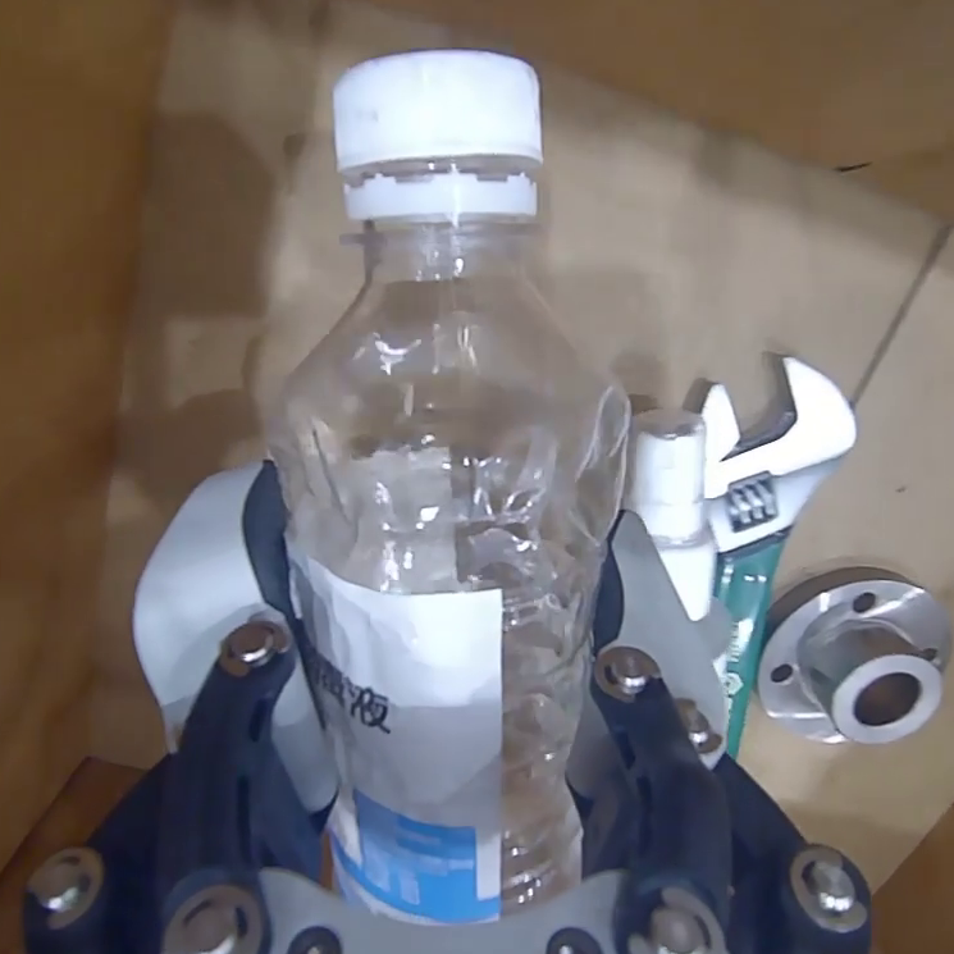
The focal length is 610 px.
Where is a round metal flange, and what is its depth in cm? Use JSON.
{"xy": [859, 657], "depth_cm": 16.5}
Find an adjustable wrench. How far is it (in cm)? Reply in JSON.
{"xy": [766, 444], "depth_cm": 15.8}
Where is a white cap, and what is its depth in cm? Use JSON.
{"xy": [438, 118], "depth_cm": 8.6}
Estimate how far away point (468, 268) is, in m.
0.096
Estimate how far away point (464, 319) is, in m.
0.094
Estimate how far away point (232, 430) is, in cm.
16.2
